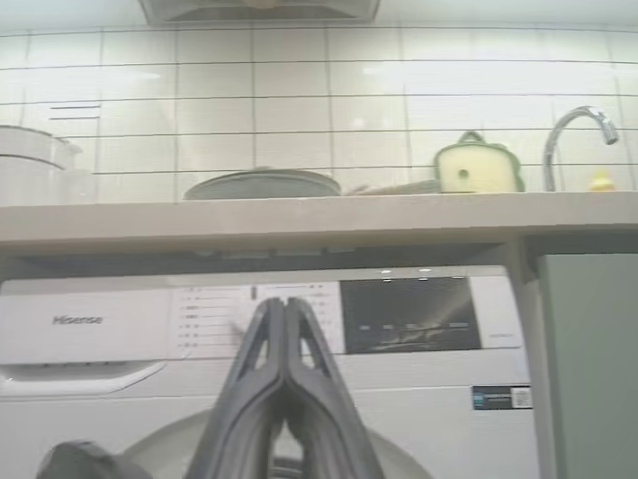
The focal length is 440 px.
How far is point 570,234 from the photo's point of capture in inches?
21.36

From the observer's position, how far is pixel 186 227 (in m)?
0.490

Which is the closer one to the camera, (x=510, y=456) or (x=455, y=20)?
(x=510, y=456)

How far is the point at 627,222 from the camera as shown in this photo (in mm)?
519

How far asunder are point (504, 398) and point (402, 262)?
18.9 centimetres

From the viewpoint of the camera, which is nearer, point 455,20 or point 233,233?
point 233,233

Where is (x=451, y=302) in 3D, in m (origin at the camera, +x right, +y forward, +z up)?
(0.153, 0.514, -0.074)

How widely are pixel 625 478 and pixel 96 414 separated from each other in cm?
60.6

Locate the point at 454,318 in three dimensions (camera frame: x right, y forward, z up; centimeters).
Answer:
(15.6, 50.6, -9.1)

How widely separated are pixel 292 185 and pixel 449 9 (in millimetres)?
513

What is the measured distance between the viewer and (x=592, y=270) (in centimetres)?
52.9

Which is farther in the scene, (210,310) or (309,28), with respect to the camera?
(309,28)

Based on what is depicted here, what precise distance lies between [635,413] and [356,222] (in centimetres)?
39.0

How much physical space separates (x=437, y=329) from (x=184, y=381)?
11.51 inches

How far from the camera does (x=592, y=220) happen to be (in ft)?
1.692

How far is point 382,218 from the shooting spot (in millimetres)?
504

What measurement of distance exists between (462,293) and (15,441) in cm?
54.1

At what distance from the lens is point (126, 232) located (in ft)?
1.594

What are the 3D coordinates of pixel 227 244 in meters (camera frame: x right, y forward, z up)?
(-0.106, 0.509, -0.006)

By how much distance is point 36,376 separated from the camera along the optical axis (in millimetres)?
474

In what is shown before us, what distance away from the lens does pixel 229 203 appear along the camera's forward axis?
50.1 cm
